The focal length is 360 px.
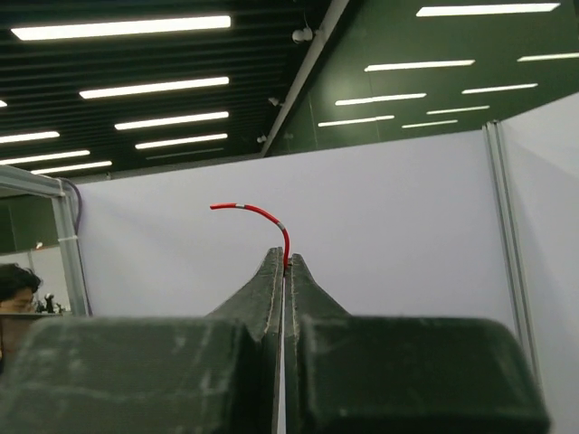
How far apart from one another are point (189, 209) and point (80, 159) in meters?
3.985

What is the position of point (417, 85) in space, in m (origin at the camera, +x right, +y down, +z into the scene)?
(0.812, -0.842, 2.260)

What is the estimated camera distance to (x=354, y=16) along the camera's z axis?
8.638 ft

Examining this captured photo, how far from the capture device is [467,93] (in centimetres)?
198.4

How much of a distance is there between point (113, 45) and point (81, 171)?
7.063ft

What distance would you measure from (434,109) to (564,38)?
765mm

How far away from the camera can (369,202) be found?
34.00 inches

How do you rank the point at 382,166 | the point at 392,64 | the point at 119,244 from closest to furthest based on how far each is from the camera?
1. the point at 119,244
2. the point at 382,166
3. the point at 392,64

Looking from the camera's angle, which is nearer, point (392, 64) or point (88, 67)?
point (392, 64)

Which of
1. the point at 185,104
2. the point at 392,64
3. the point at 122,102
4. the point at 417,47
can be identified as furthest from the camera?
the point at 185,104

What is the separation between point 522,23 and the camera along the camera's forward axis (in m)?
1.630

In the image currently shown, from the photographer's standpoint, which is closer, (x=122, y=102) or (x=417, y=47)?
(x=417, y=47)

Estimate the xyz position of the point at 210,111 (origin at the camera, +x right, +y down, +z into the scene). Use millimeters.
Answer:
(-847, -1104, 3715)

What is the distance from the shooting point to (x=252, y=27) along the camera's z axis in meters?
2.674

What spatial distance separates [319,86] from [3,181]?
9.761 feet

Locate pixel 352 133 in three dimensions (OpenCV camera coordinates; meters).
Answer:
(0.501, -0.680, 2.889)

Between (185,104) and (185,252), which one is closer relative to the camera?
(185,252)

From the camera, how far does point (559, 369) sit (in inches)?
33.10

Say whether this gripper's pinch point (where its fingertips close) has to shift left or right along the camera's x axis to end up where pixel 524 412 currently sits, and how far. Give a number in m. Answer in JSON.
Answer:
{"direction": "right", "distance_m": 0.022}

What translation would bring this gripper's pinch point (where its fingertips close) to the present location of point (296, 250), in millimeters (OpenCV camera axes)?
(15, 62, 684)

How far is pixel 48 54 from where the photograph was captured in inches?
98.23

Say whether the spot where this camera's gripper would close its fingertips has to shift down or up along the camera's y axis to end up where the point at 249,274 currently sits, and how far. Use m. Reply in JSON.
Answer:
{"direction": "down", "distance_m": 0.115}

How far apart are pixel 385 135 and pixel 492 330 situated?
266.0cm

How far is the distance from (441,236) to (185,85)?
2862mm

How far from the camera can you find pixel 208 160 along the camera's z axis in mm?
4375

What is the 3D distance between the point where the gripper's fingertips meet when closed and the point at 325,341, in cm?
11.5

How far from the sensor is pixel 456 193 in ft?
2.938
